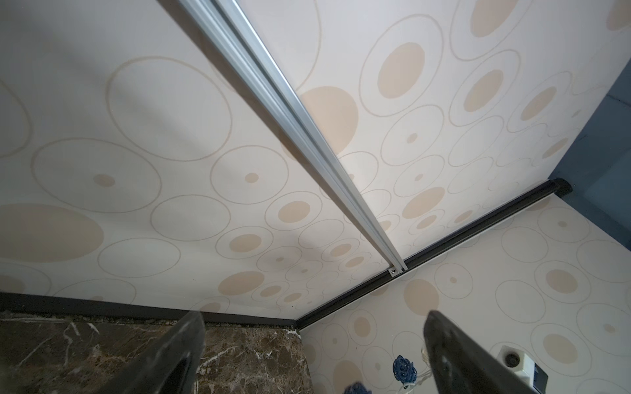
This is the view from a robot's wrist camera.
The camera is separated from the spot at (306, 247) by 19.6 in.
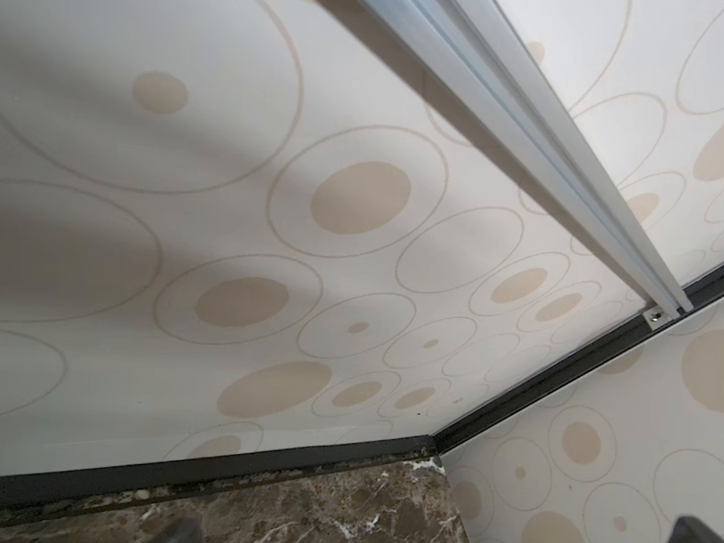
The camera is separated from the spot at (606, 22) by 8.1 in.
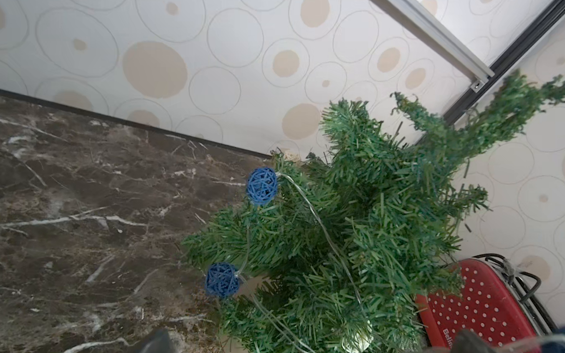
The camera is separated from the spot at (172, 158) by 22.2 in.
